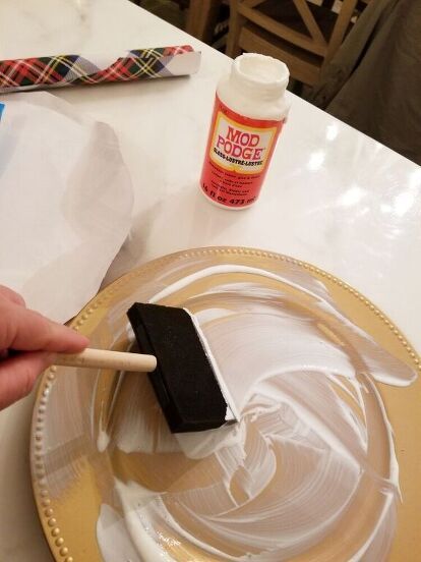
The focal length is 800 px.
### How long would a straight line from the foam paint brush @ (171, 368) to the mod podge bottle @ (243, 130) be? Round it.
23 cm

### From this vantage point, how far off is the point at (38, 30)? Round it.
91 cm

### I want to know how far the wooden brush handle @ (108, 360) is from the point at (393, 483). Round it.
24 cm

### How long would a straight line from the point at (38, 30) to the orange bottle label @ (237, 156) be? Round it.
34 cm

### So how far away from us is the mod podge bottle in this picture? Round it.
70 cm

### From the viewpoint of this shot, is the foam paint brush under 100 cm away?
Yes

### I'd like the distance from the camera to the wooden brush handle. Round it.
56 cm

